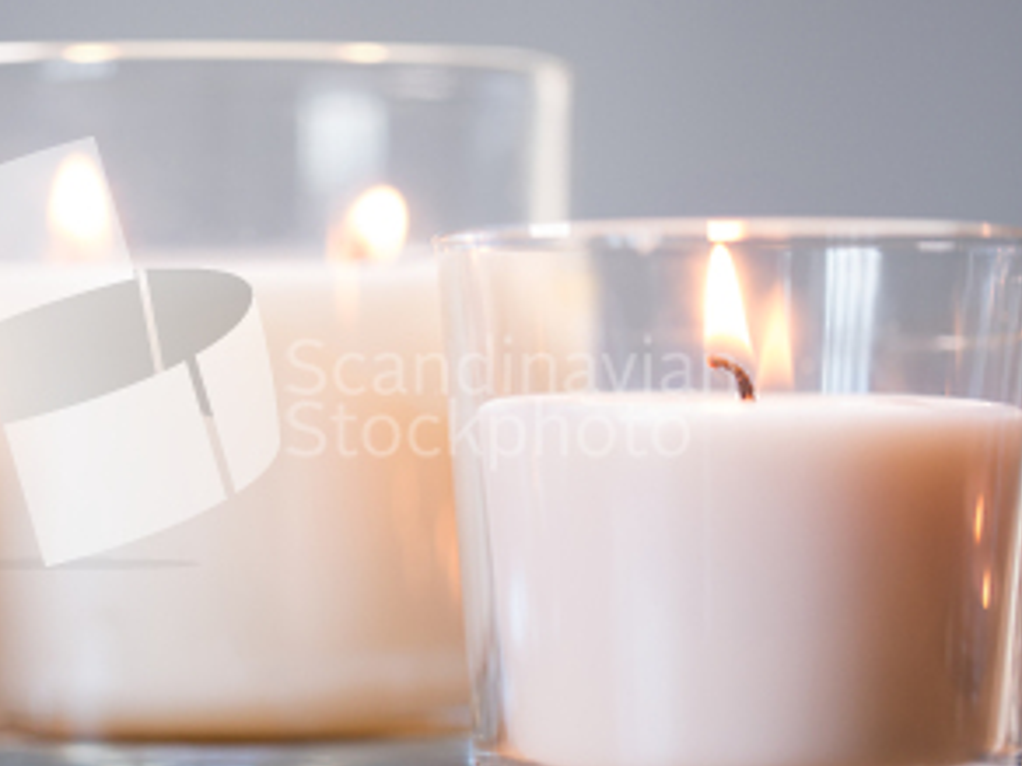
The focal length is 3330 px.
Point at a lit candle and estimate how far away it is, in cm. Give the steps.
Pixel: (750, 575)
Opposite edges: (491, 568), (1009, 582)
Span in the image = √((1009 - 491)² + (582 - 568)²) = 518 px
Physical span ≈ 6.6 cm
Depth = focal length · physical span / span in the image = 3330 · 6.6 / 518 = 42.4 cm
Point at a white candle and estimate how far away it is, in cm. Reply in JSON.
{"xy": [239, 568], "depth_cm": 48.4}
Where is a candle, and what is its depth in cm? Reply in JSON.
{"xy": [747, 529], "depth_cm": 42.3}
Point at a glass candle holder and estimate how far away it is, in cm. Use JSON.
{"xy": [344, 414], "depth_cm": 48.6}
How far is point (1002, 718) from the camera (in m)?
0.433
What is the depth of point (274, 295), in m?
0.484
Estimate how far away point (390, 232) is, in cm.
49.1
